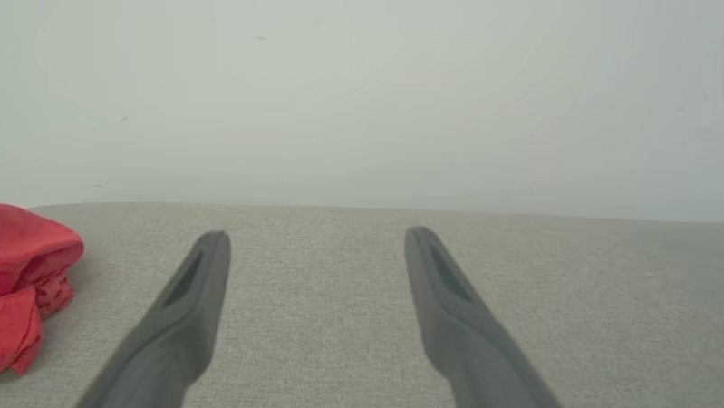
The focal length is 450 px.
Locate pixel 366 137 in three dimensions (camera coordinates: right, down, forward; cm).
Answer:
(0.5, -9.8, 64.9)

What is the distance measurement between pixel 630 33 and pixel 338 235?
19.50 inches

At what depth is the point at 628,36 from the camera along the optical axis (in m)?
0.611

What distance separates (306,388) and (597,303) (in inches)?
9.01

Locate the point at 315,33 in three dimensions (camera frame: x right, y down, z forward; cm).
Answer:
(-6.2, -22.6, 58.6)

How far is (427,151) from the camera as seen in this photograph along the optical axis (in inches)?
26.07

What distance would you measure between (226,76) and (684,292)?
1.845 ft

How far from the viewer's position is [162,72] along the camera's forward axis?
1.954 feet

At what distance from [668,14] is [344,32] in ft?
1.413

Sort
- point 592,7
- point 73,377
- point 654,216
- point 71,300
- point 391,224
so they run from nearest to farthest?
point 73,377, point 71,300, point 391,224, point 592,7, point 654,216

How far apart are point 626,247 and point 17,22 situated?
0.769m

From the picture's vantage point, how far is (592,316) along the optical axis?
1.075ft

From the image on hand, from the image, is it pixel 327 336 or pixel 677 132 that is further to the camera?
pixel 677 132

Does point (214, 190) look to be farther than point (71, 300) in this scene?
Yes

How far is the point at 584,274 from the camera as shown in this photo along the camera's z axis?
1.232 feet

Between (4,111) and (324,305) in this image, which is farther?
(4,111)

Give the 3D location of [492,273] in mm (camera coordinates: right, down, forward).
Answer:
(106, 57, 372)

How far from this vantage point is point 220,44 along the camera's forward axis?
585 millimetres

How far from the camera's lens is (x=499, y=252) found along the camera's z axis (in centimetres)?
40.4

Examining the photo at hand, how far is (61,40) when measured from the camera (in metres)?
0.570

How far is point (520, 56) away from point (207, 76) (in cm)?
42.8

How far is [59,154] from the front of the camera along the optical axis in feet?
2.103

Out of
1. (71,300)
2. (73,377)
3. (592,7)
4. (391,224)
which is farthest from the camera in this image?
(592,7)
